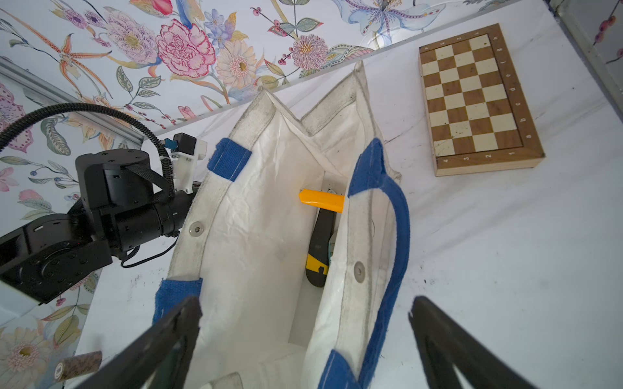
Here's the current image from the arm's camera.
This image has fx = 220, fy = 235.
[request] how about the chessboard @ [481, 124], up or down from the gripper's centerline in the gripper cam?
[reply] up
[request] Which side of the fingers is the chessboard @ [481, 124] on, and how far over? No need to be exact.
[reply] 26 centimeters right
[request] Distance from the jaw tips to the chessboard @ [481, 124] along the approach axis? No need to be exact.
[reply] 27 centimeters
